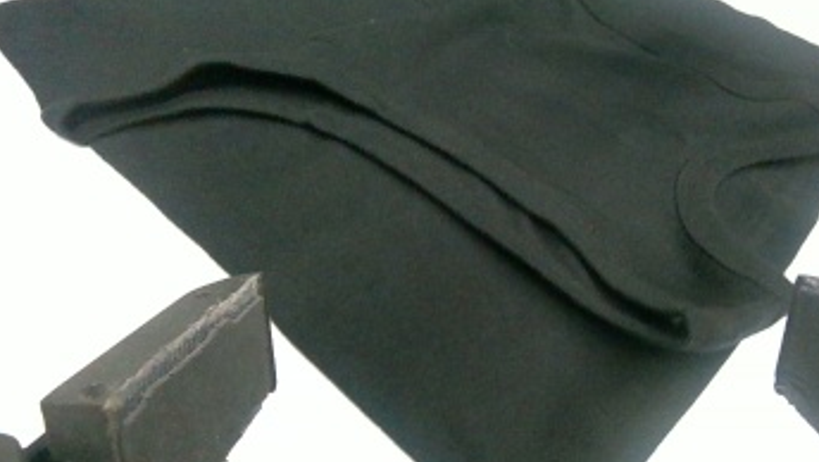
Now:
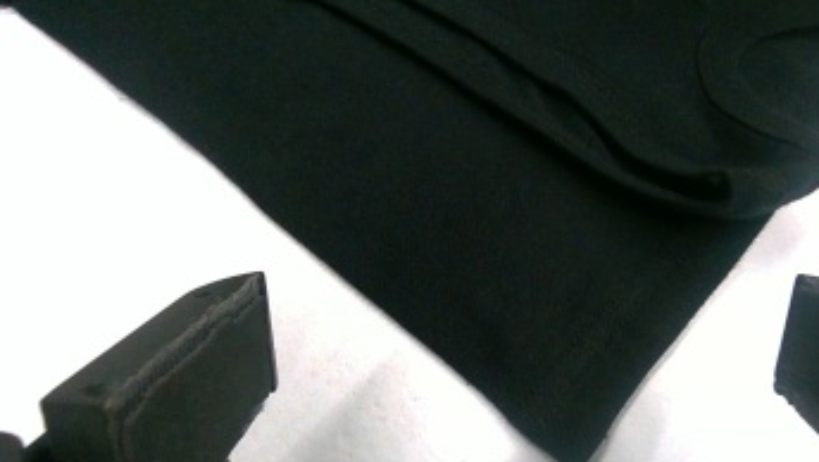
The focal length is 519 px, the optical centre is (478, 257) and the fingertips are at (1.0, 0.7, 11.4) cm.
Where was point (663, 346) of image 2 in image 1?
out of view
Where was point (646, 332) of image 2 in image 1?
[617, 457]
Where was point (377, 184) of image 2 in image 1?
[382, 309]
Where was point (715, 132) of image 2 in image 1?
[688, 262]
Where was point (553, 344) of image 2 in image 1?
out of view
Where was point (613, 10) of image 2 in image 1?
[601, 146]
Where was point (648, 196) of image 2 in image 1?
[622, 327]
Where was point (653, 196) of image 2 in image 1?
[625, 328]
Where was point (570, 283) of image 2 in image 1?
[549, 406]
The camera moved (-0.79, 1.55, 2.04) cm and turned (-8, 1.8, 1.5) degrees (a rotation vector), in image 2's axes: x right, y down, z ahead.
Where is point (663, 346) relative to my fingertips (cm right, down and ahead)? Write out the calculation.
Match in image 1: out of view, so can't triangulate
Depth ≈ 13.7 cm
Right of the camera = (x - centre x) · depth / focal length = (663 - 478) · 13.7 / 519 = 4.9 cm
Down from the camera = (y - centre y) · depth / focal length = (346 - 257) · 13.7 / 519 = 2.3 cm
From the fingertips = (right, down, depth) - fingertips = (4.9, 2.3, 13.7) - (1.0, 0.7, 11.4) = (3.9, 1.6, 2.3) cm
Between the fingers? no
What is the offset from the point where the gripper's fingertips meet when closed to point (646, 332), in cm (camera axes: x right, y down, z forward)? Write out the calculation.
Match in image 1: (617, 457)
Lens distortion: small
Corrected for the turn = (617, 457) rotated by (8, -1.8, -1.5) degrees = (598, 373)
Disparity in x = 598 - 646 = -48 px
Pixels from centre = 598 - 478 = 120 px
Depth = (focal length · move right - pixels from centre · move ahead) / disparity = (519 · (-0.79) - 120 · 2.04) / (-48) = (-410.01 - 244.8) / (-48) = -654.81 / (-48) = 13.6 cm
Right of the camera = (x - centre x) · depth / focal length = (646 - 478) · 13.6 / 519 = 4.4 cm
Down from the camera = (y - centre y) · depth / focal length = (332 - 257) · 13.6 / 519 = 2.0 cm
From the fingertips = (right, down, depth) - fingertips = (4.4, 2.0, 13.6) - (1.0, 0.7, 11.4) = (3.4, 1.3, 2.2) cm
Between the fingers? no
